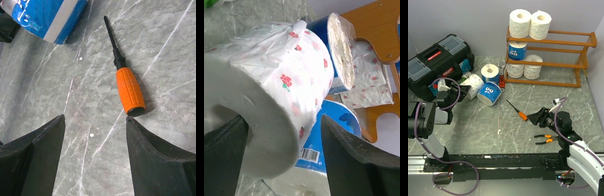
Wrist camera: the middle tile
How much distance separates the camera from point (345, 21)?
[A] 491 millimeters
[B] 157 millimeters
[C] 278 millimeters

[C]

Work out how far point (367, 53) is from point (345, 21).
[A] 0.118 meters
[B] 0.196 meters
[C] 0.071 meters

[A]

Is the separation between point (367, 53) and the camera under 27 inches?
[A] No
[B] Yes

[B]

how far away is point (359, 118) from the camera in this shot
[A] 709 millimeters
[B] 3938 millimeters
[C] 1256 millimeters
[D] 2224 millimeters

[A]

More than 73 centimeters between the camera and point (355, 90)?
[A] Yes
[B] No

[B]

